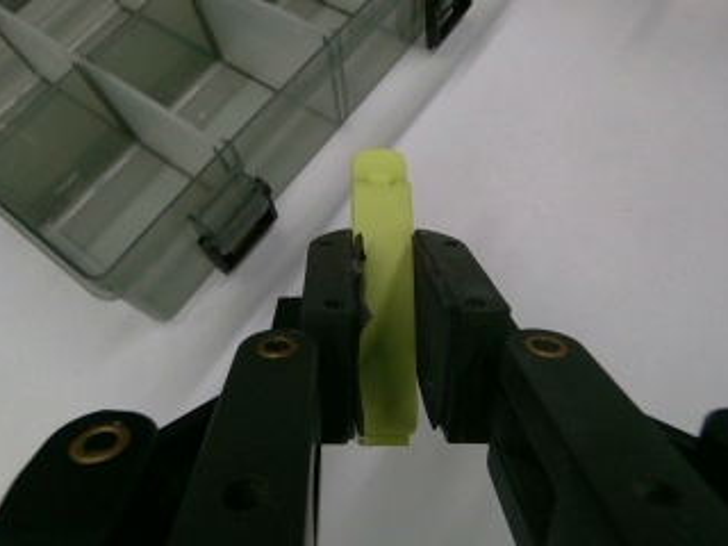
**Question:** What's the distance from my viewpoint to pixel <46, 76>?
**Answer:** 198 mm

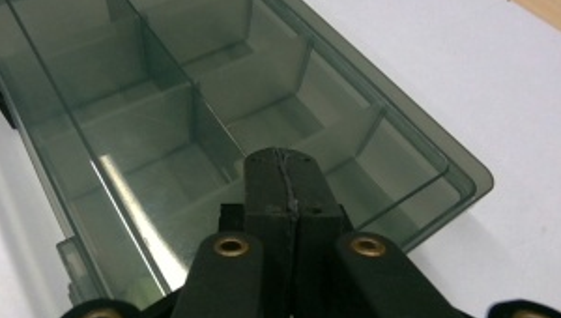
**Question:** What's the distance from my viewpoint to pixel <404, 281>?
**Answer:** 66 mm

